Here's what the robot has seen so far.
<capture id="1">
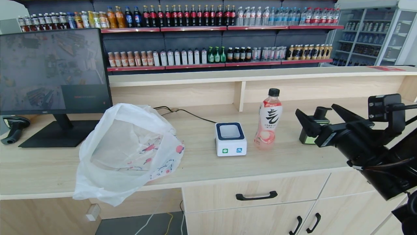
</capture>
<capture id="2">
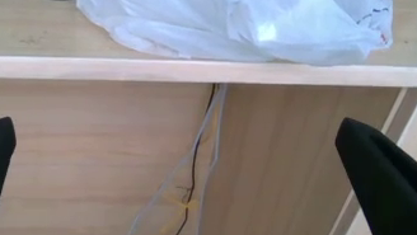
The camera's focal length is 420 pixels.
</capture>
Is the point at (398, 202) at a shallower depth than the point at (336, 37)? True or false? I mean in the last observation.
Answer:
true
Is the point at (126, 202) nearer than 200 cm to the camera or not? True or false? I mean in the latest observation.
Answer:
true
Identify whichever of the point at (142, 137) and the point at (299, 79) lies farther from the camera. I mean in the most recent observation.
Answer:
The more distant is the point at (142, 137).
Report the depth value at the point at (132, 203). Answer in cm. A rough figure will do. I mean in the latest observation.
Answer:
About 97 cm.
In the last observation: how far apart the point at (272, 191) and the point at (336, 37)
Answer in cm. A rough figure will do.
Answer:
I get 37 cm.
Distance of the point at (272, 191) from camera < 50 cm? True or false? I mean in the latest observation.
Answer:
false
